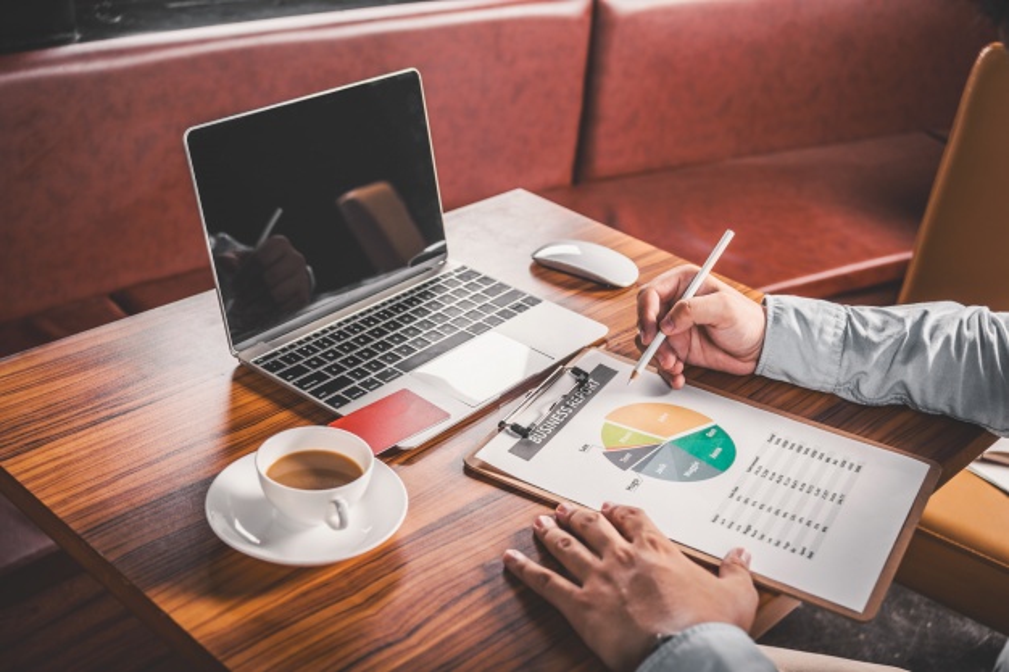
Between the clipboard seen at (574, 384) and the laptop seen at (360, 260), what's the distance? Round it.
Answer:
0.2 m
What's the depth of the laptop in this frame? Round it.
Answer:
1.4 m
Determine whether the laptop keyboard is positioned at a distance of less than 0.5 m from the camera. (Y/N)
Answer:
N
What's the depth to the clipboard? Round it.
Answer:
1.3 m
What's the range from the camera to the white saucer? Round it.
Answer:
1.1 m
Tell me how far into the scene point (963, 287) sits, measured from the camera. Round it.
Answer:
1.7 m
